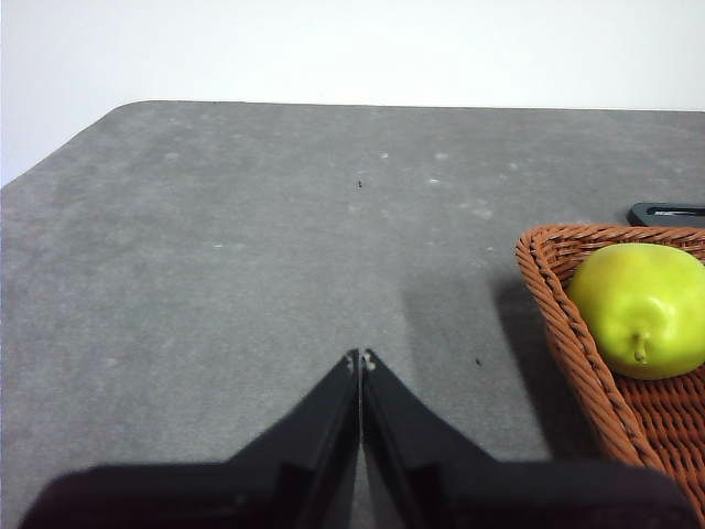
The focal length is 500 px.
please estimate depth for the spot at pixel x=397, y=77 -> Approximately 705mm.
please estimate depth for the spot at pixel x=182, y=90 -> Approximately 711mm.
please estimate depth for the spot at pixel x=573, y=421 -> Approximately 264mm.
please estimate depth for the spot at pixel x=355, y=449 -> Approximately 117mm.
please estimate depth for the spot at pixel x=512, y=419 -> Approximately 265mm.
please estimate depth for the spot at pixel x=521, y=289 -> Approximately 362mm.
